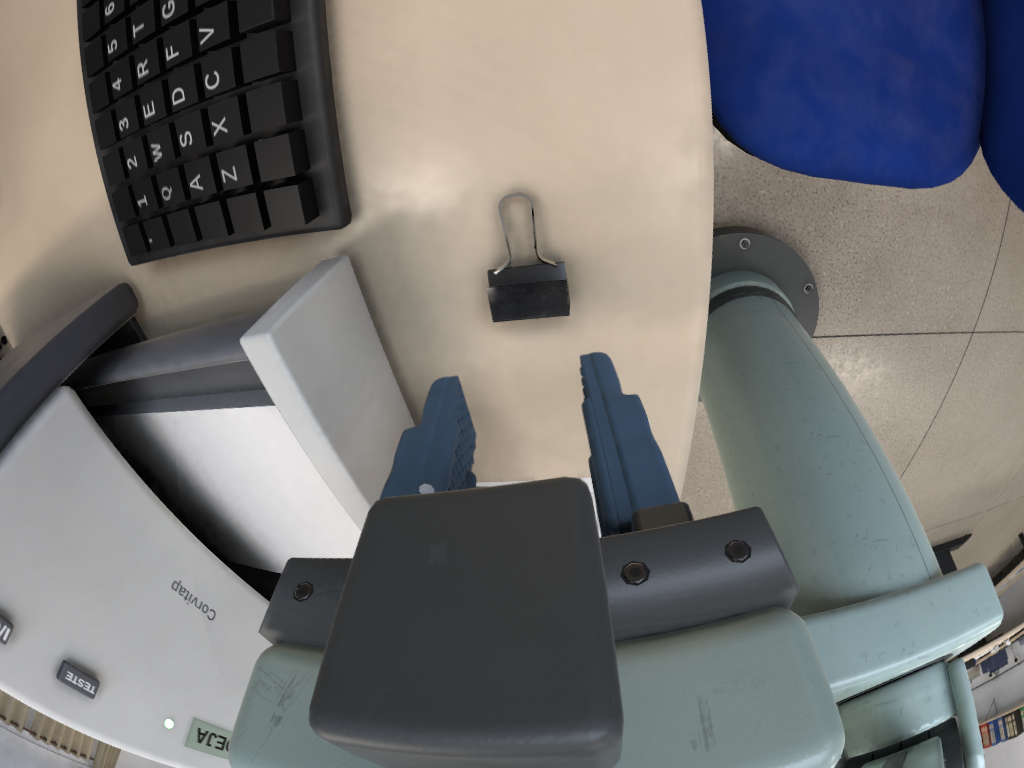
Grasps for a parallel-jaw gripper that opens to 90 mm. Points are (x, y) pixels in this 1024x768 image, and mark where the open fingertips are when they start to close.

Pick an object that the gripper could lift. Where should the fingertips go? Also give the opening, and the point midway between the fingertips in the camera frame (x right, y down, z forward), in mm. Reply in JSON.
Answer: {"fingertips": [[443, 278], [615, 273]], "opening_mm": 73, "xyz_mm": [7, -46, 177]}

